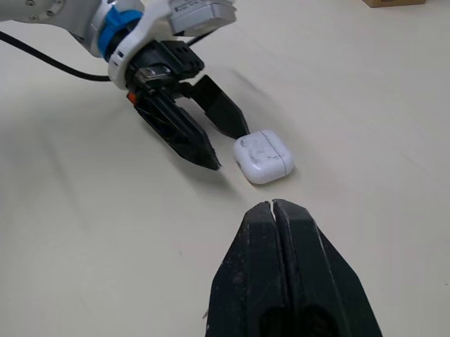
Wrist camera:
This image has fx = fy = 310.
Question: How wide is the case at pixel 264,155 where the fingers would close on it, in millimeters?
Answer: 44 mm

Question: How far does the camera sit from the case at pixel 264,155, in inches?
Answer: 10.2 in

